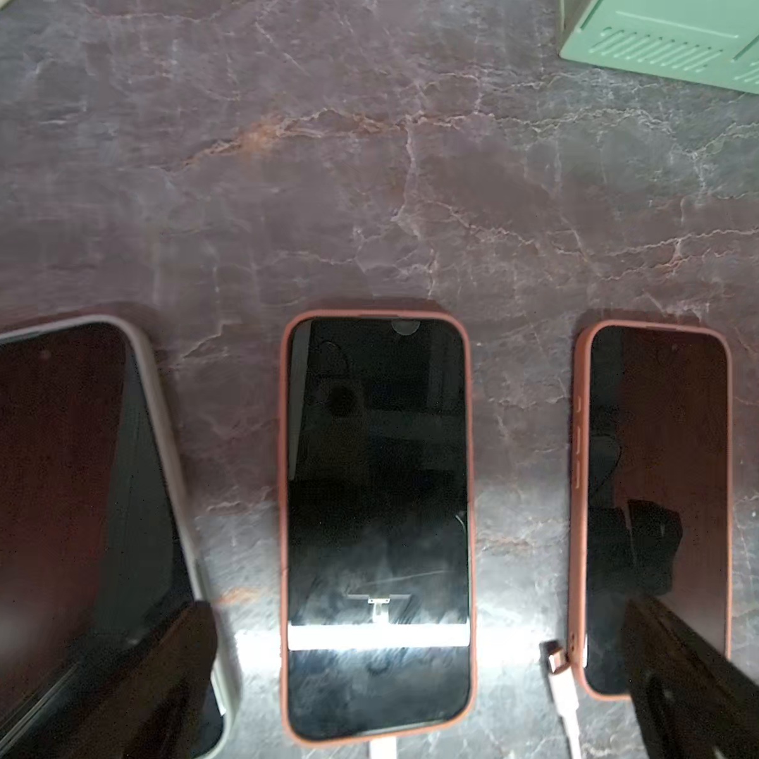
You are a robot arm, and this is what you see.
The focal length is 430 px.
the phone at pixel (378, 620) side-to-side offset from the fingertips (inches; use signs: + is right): -0.6
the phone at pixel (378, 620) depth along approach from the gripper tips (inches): 1.7
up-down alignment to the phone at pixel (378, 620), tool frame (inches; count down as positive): 2.5
